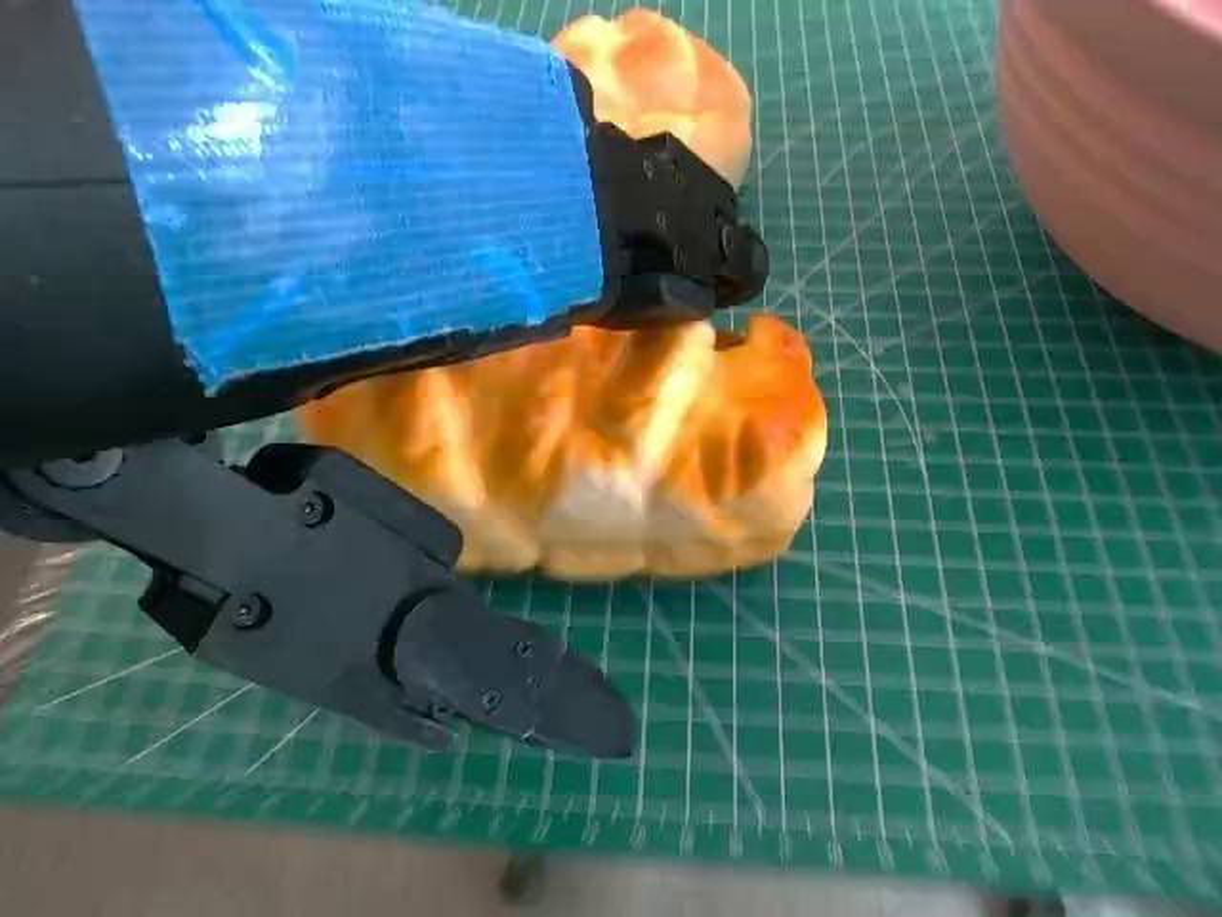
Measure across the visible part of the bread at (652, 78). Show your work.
True span: about 6.1 cm
Edges: (561, 32), (748, 127)
Span in the image = sqrt((748 - 561)^2 + (127 - 32)^2) = 210 px
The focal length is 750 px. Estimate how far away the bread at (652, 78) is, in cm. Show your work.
Distance = focal length * true span / span in the image = 750 * 6.1 / 210 = 21.8 cm
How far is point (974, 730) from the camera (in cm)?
15.4
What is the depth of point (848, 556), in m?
0.175
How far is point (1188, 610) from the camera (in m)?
0.165
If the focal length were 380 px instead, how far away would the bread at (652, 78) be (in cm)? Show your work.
Distance = focal length * true span / span in the image = 380 * 6.1 / 210 = 11.0 cm
